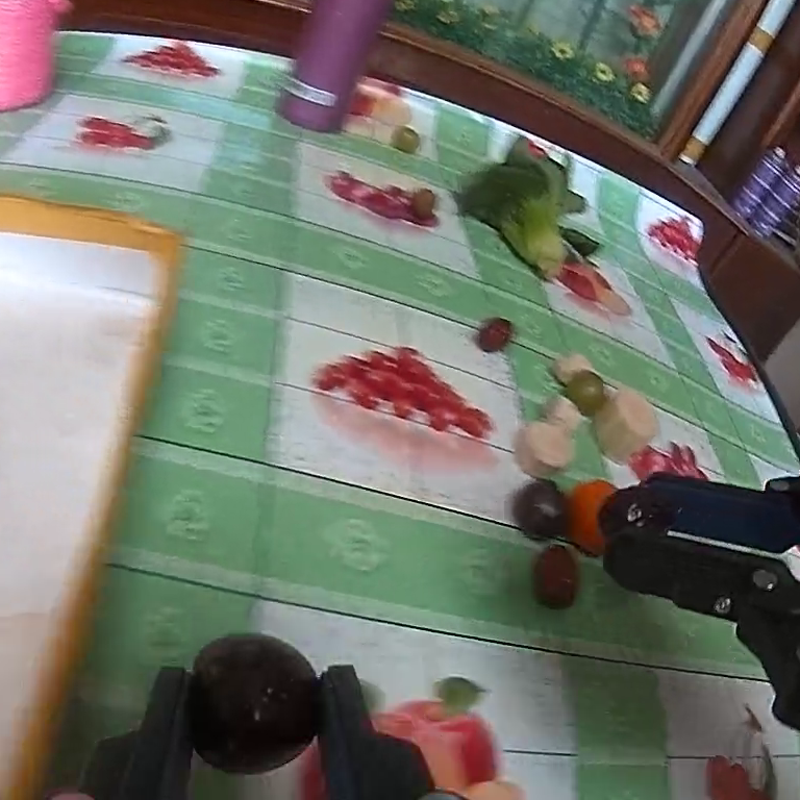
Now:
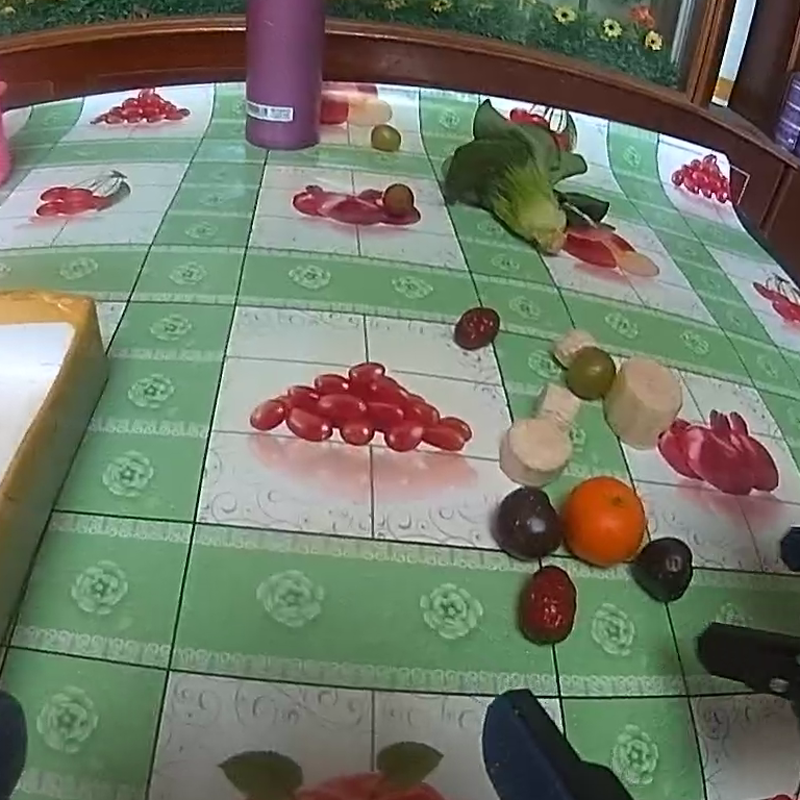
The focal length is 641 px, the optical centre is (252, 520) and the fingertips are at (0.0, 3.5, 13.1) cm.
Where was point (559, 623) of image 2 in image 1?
[565, 594]
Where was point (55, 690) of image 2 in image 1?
[152, 609]
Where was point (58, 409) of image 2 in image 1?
[157, 336]
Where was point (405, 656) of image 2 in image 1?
[450, 605]
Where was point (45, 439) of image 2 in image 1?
[148, 362]
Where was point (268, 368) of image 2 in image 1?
[319, 334]
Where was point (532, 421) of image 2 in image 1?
[543, 424]
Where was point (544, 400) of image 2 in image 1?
[553, 408]
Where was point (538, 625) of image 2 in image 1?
[549, 593]
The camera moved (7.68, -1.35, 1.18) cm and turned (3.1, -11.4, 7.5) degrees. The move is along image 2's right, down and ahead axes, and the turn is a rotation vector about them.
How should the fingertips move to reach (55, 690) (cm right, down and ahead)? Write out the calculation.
Match in image 1: (152, 609)
Lens distortion: small
Without the rotation = (152, 609) rotated by (-3.1, 11.4, -7.5) degrees = (294, 648)
Disparity in x = 294 - 55 = 239 px
Pixels from centre = 294 - 252 = 42 px
Depth = (focal length * move right - pixels from centre * move ahead) / disparity = (641 * 7.68 - 42 * 1.18) / 239 = (4922.88 - 49.56) / 239 = 4873.32 / 239 = 20.4 cm
Right of the camera: about -6.6 cm
Down from the camera: about 5.7 cm
From the fingertips = (right, down, depth) - fingertips = (-6.6, 5.7, 20.4) - (0.0, 3.5, 13.1) = (-6.6, 2.2, 7.3) cm
If I closed now, would that point be between the fingertips? no
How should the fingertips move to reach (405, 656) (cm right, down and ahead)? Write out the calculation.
Match in image 1: (450, 605)
Lens distortion: small
Without the rotation = (450, 605) rotated by (-3.1, 11.4, -7.5) degrees = (616, 612)
Disparity in x = 616 - 405 = 211 px
Pixels from centre = 616 - 252 = 364 px
Depth = (focal length * move right - pixels from centre * move ahead) / disparity = (641 * 7.68 - 364 * 1.18) / 211 = (4922.88 - 429.52) / 211 = 4493.36 / 211 = 21.3 cm
Right of the camera: about 5.3 cm
Down from the camera: about 4.7 cm
From the fingertips = (right, down, depth) - fingertips = (5.3, 4.7, 21.3) - (0.0, 3.5, 13.1) = (5.3, 1.2, 8.2) cm
If I closed now, would that point be between the fingertips? no
